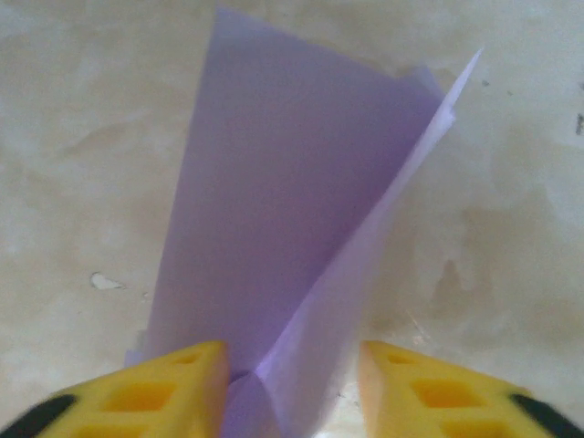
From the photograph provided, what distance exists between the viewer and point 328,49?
11.3cm

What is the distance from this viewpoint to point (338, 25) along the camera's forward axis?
11.2cm

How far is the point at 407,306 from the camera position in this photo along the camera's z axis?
119mm

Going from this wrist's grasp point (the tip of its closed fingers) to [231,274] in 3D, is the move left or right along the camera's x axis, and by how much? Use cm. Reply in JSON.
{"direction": "left", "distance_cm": 2.0}

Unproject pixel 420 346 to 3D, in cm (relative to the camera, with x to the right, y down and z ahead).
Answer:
(4.3, 4.1, 12.0)

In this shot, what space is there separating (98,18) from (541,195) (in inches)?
6.04

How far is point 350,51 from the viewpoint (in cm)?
11.3

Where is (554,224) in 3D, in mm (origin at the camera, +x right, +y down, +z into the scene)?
(86, 1, 116)

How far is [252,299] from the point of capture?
0.384 ft

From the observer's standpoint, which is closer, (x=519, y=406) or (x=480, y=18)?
(x=519, y=406)

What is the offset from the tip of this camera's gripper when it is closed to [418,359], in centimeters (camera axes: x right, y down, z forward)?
(2.7, -0.5, -1.6)

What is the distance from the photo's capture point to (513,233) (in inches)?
4.60

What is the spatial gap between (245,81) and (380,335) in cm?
9.4

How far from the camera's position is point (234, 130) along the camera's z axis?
0.115m

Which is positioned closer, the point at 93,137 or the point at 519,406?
the point at 519,406

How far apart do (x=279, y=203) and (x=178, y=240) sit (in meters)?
0.035

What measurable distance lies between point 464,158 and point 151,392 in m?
0.109

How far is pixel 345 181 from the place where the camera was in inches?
4.54

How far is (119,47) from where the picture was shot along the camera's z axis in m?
0.113

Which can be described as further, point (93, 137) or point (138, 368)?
point (93, 137)

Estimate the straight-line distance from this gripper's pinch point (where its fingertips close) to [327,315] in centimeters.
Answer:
2.7

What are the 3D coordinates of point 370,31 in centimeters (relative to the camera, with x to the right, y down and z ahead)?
(2.5, -6.0, 11.2)

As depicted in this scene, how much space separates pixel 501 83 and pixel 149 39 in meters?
0.113

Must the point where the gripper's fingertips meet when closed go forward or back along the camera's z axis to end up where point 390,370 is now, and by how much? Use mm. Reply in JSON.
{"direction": "back", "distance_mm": 21}

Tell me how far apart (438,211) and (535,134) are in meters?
0.039
